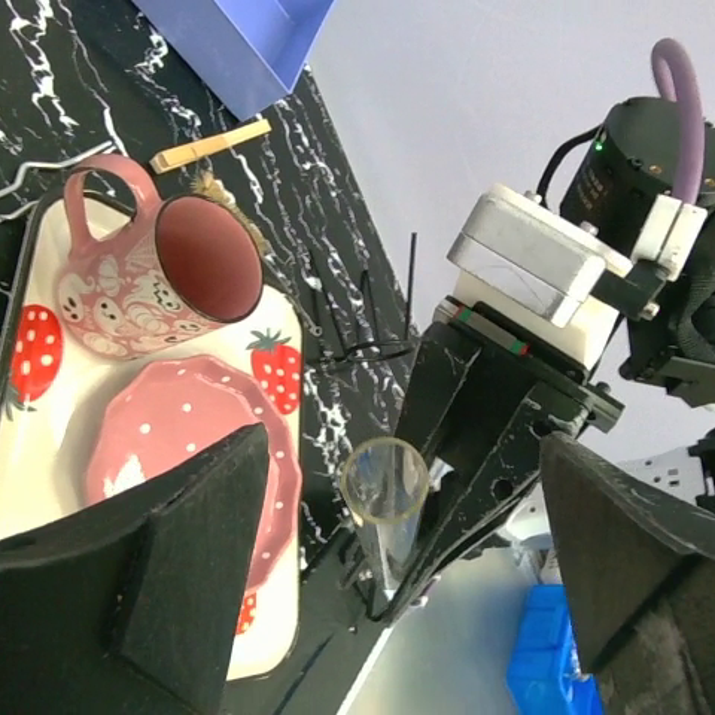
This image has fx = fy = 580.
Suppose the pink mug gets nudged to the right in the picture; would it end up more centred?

yes

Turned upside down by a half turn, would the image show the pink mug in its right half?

yes

